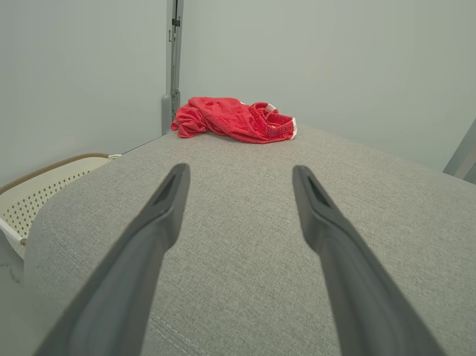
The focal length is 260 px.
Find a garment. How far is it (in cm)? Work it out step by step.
Pixel: (233, 120)
Opposite edges: (174, 115), (295, 125)
Span in pixels = √((295 - 174)² + (125 - 115)²) = 121 px
Actual span ≈ 21.8 cm
Depth = focal length · actual span / span in pixels = 260 · 21.8 / 121 = 46.8 cm
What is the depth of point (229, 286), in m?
0.229
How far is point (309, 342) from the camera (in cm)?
19.9
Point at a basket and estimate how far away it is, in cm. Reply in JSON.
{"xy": [39, 193], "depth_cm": 62.8}
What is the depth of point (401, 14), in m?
0.633
